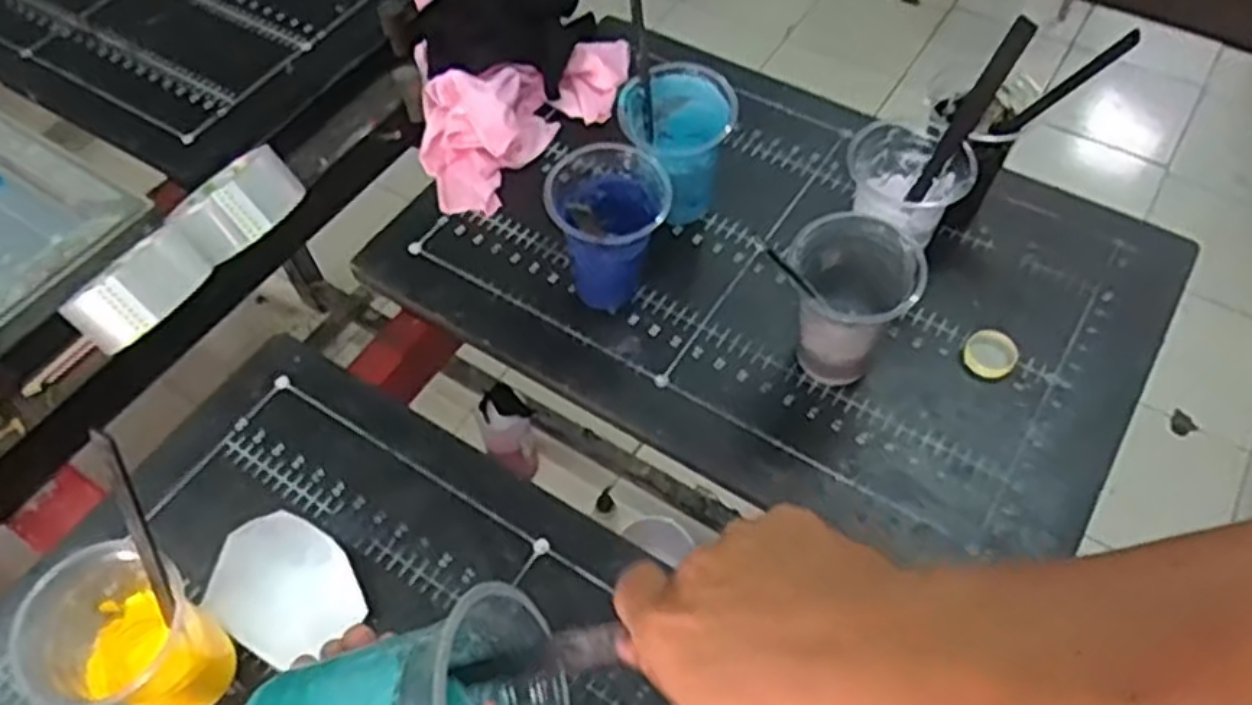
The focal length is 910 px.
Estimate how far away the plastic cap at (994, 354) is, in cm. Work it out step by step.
Endpoints: (961, 354), (1019, 354)
True size ≈ 4.5 cm
Apparent size = 1019 − 961 = 58 px
Depth = focal length × true size / apparent size = 910 × 4.5 / 58 = 70.6 cm
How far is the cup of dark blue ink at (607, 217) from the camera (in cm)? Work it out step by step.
Endpoints: (607, 142), (607, 313)
True size ≈ 13.1 cm
Apparent size = 313 − 142 = 171 px
Depth = focal length × true size / apparent size = 910 × 13.1 / 171 = 69.7 cm
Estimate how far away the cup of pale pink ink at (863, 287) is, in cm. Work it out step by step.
Endpoints: (848, 211), (848, 385)
True size ≈ 12.4 cm
Apparent size = 385 − 211 = 174 px
Depth = focal length × true size / apparent size = 910 × 12.4 / 174 = 64.9 cm
